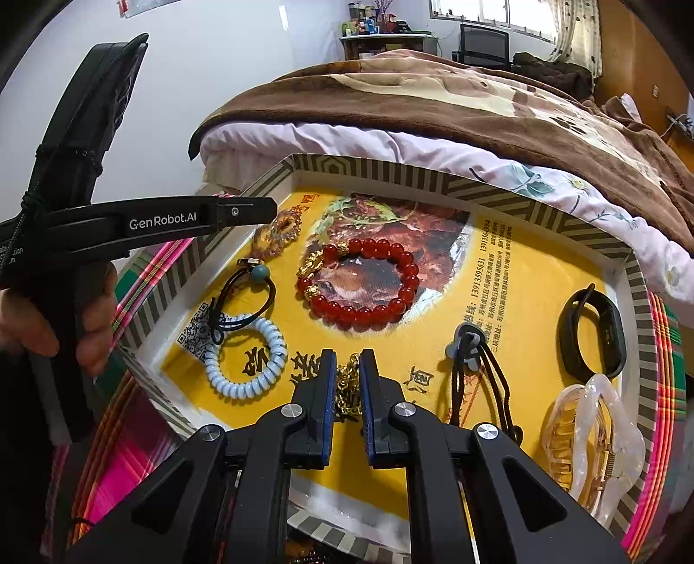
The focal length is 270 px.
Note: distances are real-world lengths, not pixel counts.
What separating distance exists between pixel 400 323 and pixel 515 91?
3.607ft

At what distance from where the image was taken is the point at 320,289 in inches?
6.76

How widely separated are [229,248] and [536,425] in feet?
0.815

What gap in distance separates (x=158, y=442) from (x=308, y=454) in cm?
14.2

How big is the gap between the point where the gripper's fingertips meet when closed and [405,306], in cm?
5.1

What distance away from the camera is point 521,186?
321 millimetres

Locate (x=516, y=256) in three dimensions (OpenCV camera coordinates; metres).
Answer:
(0.127, -0.026, 0.168)

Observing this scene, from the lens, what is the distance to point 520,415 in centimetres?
10.8

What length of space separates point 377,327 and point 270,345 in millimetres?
61

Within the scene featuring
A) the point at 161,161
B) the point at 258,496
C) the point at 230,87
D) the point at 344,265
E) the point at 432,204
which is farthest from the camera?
the point at 230,87

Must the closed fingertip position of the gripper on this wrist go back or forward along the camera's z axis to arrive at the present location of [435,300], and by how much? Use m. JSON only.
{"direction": "forward", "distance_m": 0.026}

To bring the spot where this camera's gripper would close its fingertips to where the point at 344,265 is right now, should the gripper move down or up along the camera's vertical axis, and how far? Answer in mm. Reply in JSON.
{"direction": "up", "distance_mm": 54}

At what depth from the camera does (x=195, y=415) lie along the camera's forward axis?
0.426 feet

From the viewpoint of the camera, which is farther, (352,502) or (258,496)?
(352,502)

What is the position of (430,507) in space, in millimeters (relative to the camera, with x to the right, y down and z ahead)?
(17, 43, 38)

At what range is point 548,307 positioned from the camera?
0.458 feet

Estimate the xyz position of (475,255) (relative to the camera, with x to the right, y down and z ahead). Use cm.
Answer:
(9.2, -2.5, 17.2)

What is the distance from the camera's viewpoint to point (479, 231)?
0.187m

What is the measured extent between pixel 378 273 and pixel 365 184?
0.099m

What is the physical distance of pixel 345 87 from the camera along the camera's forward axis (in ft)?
1.845

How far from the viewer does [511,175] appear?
32.7cm

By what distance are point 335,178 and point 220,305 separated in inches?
5.99

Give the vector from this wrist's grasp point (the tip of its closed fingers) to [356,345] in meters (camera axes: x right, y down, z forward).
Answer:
(0.005, -0.007, 0.017)

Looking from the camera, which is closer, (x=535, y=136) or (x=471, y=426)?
(x=471, y=426)

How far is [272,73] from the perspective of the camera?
1.221 meters

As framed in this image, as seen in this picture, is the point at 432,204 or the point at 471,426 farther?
the point at 432,204

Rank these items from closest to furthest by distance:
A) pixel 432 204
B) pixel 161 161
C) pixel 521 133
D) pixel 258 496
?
pixel 258 496 < pixel 432 204 < pixel 521 133 < pixel 161 161
